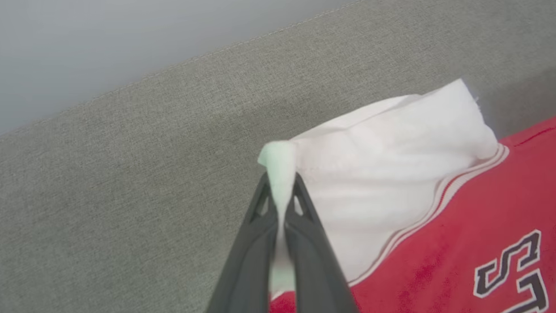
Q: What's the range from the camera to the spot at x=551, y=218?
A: Roughly 8.6 in.
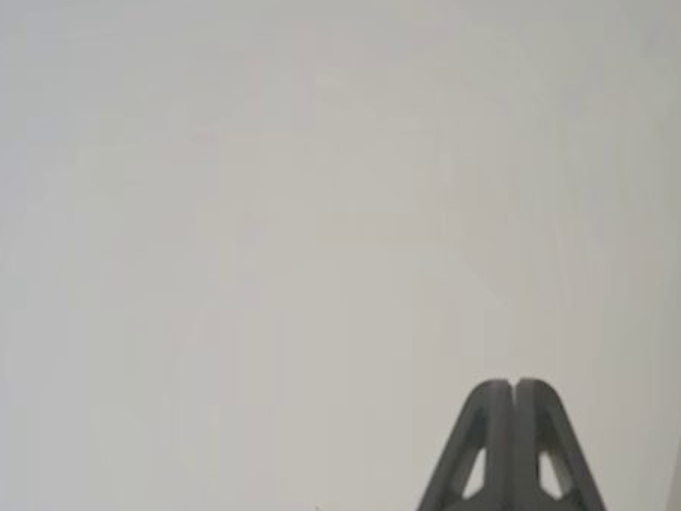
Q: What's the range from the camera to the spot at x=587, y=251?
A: Roughly 22.6 in.
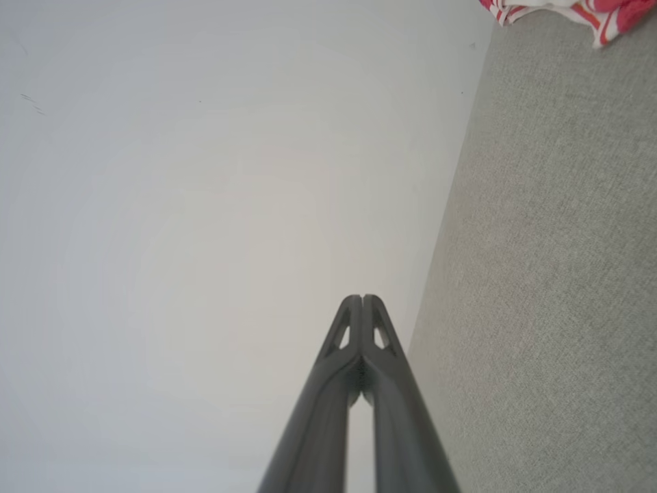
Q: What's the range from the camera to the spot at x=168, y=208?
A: Roughly 22.5 in.
